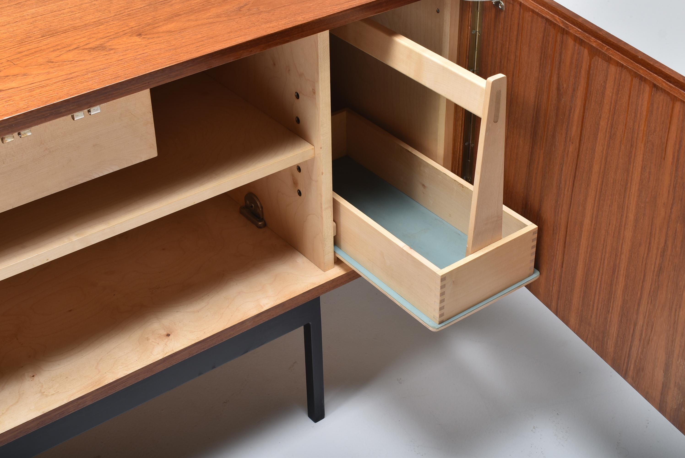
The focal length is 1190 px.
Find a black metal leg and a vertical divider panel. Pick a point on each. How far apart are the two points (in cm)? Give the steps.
Black metal leg: at (313, 366), depth ≈ 207.0 cm
Vertical divider panel: at (304, 121), depth ≈ 176.0 cm
Difference in the image plane ≈ 39.7 cm
Depth difference = 207.0 - 176.0 = 31.0 cm
Total distance = sqrt(difference in the image plane^2 + depth difference^2) = sqrt(39.7^2 + 31.0^2) = 50.4 cm
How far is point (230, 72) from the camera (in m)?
1.924
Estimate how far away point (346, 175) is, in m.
2.098
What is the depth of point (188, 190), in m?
1.689
